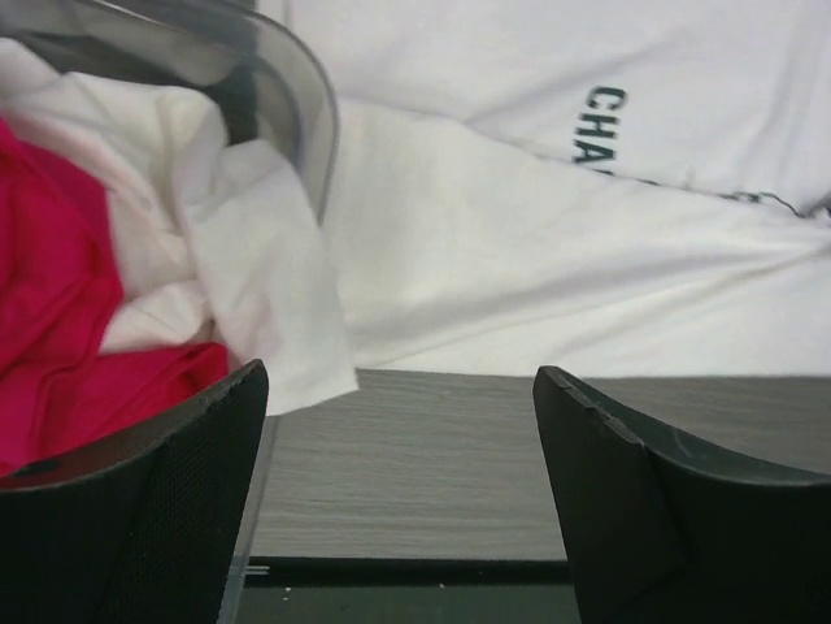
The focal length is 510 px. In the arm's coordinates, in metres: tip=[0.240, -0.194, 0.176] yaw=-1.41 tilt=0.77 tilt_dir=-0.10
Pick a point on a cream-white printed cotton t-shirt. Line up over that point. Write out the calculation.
Cream-white printed cotton t-shirt: pixel (520, 260)
Going straight down, the gripper lands at: (340, 307)
Gap right in the picture ≈ 0.114 m
Gap up in the picture ≈ 0.027 m
Picture right, in the arm's axes = (cos(yaw), sin(yaw)) = (cos(-1.41), sin(-1.41)) = (0.160, -0.987)
Picture up, in the arm's axes = (-sin(yaw), cos(yaw)) = (0.987, 0.160)
Move = gap right * picture right + gap up * picture up = 0.114 * (0.160, -0.987) + 0.027 * (0.987, 0.160) = (0.045, -0.108) m
Goal = tip + move = (0.240, -0.194) + (0.045, -0.108) = (0.285, -0.302) m
Distance to move = sqrt(0.045^2 + (-0.108)^2) = 0.117 m
Already lined up (within 0.02 m)? 0.117 >= 0.02, so no
